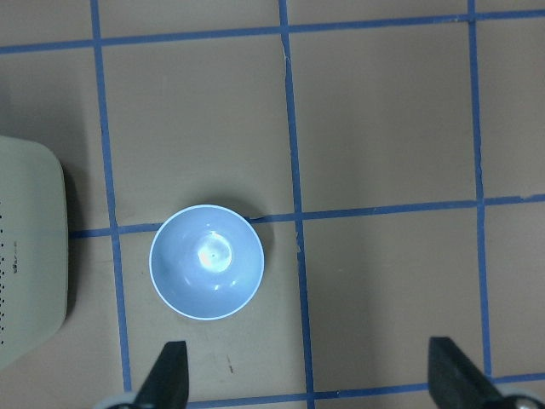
Lateral offset direction of the blue bowl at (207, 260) relative to the TCP: left or right? left
How far is the blue bowl beyond where the jaws currently end, along the gripper axis, in centimeters? 35.4
